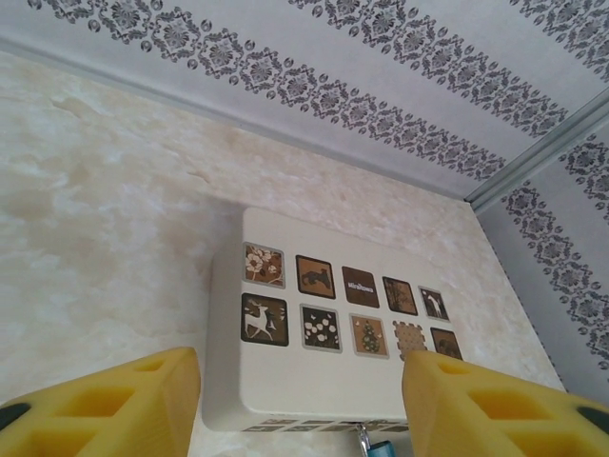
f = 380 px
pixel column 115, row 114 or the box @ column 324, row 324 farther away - pixel column 115, row 114
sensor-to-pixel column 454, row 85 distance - 23.8 inches
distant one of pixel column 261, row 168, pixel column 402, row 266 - pixel column 261, row 168
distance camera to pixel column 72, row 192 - 14.1 inches
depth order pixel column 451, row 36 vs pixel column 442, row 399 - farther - pixel column 451, row 36
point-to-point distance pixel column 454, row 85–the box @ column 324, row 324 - 19.2 inches
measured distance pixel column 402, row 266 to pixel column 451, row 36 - 14.1 inches
